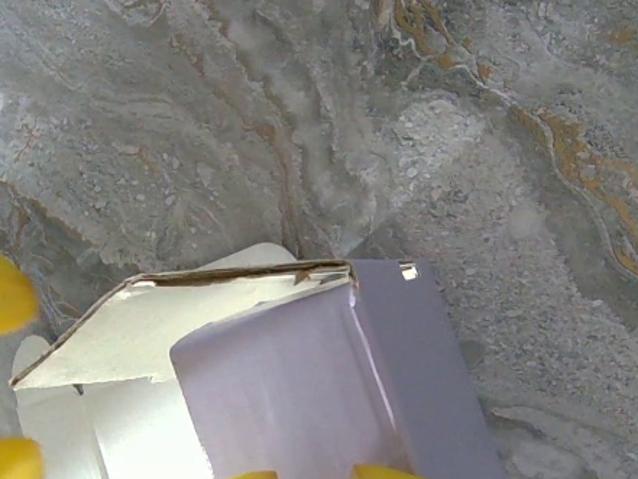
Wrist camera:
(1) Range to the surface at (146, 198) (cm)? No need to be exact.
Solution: 27
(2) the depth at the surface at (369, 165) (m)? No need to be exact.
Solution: 0.24
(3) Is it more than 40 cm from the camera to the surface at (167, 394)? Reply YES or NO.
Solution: NO
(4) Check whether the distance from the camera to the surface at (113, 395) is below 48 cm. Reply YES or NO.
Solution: YES
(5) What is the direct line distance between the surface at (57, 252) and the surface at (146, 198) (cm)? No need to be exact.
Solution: 6
